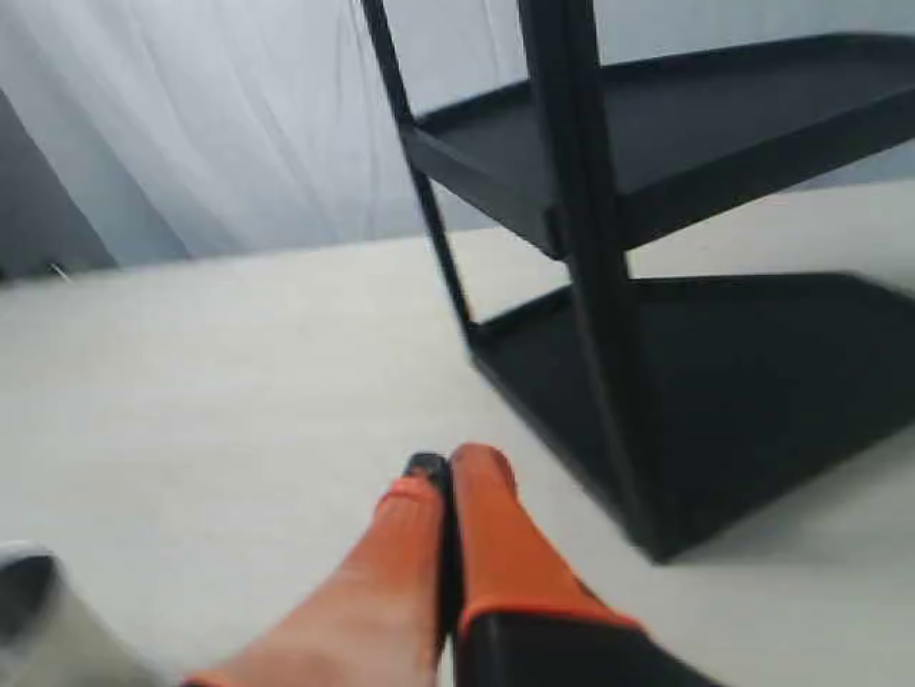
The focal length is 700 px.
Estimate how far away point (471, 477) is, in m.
0.10
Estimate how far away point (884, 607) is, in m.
0.29
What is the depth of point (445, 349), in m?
0.55
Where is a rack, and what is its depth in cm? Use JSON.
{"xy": [629, 285], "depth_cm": 26.7}
